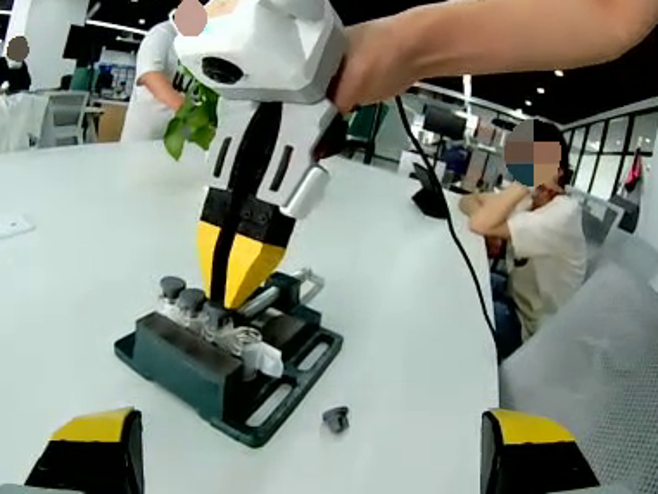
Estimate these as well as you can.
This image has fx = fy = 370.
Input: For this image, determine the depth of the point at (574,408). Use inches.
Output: Around 9 in.
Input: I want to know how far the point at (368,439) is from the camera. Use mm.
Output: Around 227 mm.
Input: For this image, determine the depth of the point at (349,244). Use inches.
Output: Around 24 in.
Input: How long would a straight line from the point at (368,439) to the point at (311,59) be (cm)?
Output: Around 24 cm.
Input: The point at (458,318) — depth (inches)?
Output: Around 17 in.
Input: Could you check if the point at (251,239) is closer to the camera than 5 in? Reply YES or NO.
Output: NO.
